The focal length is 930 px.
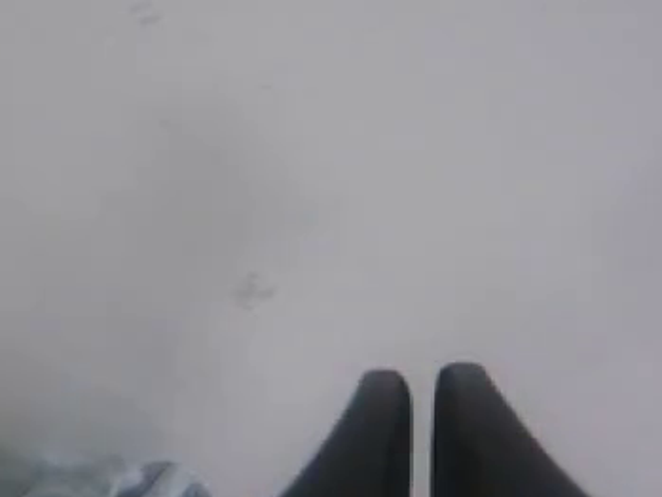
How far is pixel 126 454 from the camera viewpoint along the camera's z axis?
0.788 m

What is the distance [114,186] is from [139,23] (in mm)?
120

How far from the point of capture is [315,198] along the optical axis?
73.4cm

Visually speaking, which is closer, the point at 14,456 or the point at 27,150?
the point at 27,150

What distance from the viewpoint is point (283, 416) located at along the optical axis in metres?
0.808

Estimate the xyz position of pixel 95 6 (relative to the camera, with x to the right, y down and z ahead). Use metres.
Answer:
(-0.156, -0.162, 0.643)

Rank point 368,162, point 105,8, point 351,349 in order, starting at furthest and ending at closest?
point 351,349 → point 368,162 → point 105,8

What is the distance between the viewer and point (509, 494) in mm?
83

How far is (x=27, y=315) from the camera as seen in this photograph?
72.0cm

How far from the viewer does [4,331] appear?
28.40 inches

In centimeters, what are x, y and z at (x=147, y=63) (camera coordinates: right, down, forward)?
(-12.7, -12.9, 66.6)

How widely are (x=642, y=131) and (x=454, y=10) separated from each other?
20.1 cm

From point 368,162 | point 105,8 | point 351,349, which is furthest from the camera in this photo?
point 351,349

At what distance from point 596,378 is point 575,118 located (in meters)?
0.255

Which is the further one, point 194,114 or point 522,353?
point 522,353

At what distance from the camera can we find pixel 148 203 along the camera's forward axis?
707 mm

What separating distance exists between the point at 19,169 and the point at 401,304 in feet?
1.030

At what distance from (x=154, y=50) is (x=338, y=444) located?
0.604 meters

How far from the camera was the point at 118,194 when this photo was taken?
27.49 inches

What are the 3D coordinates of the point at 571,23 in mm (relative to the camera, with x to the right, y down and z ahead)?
(189, -177, 718)

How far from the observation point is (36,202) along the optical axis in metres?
0.688

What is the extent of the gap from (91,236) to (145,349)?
10.5 cm

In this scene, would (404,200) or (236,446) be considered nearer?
(404,200)
